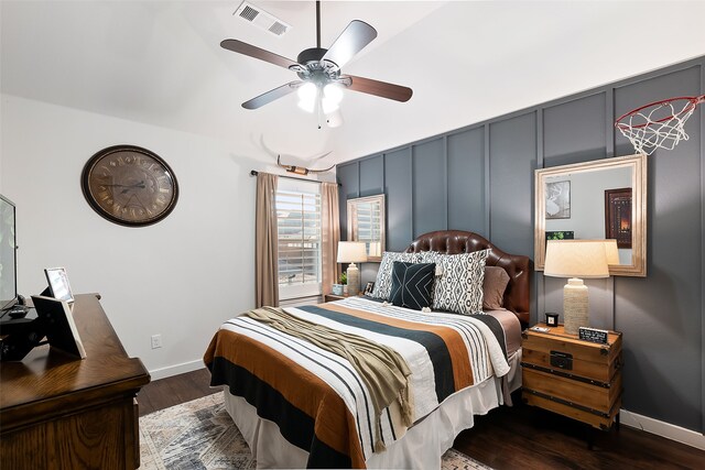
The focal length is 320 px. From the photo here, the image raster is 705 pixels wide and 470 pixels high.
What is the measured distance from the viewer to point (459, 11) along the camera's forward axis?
95.5 inches

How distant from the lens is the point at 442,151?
3752 mm

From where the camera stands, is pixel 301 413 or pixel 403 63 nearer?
pixel 301 413

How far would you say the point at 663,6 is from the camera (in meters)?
2.05

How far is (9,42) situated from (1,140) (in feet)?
2.67

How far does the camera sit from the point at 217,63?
9.59 feet

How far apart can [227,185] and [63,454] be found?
3494 millimetres

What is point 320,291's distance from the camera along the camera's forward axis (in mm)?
4863

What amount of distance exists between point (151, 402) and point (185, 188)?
7.20 feet

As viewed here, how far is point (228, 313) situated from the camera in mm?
3947

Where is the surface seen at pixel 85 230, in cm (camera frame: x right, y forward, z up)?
(-257, 305, 4)

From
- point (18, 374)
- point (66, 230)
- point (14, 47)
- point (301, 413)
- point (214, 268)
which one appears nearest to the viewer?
point (18, 374)

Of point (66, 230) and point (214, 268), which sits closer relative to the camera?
point (66, 230)

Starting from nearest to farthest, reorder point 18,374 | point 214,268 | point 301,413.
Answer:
point 18,374, point 301,413, point 214,268

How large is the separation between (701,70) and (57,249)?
534cm

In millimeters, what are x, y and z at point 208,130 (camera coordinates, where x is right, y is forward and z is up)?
(-1686, 3713, 1228)

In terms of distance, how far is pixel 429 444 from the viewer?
1.87 m

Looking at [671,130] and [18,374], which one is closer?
[18,374]

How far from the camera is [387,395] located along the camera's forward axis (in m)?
1.58

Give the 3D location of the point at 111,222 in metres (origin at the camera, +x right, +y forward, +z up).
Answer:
(-2.43, 3.19, 0.12)

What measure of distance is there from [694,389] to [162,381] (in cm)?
458

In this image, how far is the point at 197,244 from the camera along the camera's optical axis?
373cm

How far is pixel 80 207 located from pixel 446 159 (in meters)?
3.81
